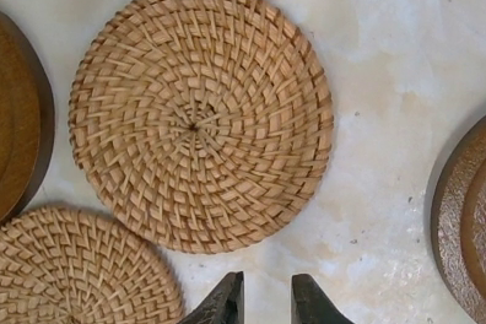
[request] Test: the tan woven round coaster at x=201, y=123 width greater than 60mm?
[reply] Yes
